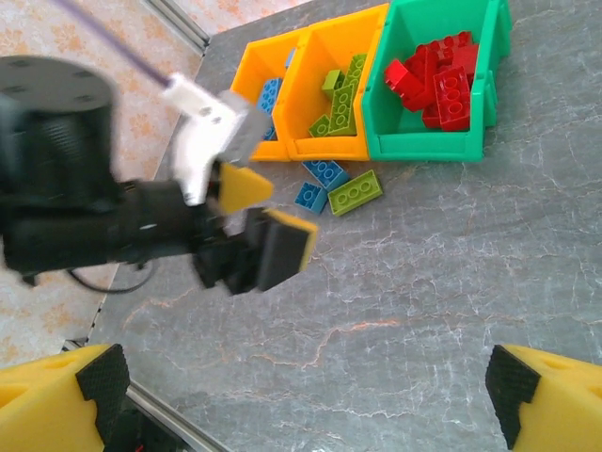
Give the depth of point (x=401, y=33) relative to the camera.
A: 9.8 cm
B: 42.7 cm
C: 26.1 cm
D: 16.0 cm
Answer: B
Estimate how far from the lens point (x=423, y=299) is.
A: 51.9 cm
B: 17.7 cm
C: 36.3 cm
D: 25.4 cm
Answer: C
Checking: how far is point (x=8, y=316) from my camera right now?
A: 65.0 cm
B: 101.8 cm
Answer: A
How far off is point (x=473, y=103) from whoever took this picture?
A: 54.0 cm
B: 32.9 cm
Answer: B
